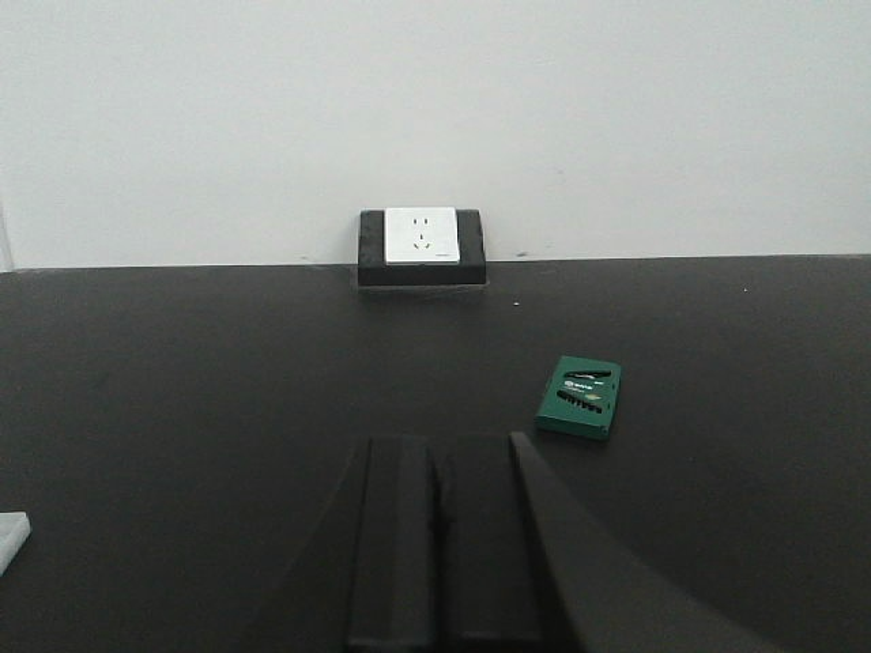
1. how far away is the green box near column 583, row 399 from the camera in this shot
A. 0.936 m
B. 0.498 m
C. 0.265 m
B
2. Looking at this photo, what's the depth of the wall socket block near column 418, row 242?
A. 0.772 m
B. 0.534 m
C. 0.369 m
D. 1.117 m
A
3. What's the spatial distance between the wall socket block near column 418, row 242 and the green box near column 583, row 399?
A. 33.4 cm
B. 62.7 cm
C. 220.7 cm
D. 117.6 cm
A
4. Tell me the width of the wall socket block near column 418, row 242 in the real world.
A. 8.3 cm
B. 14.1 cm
B
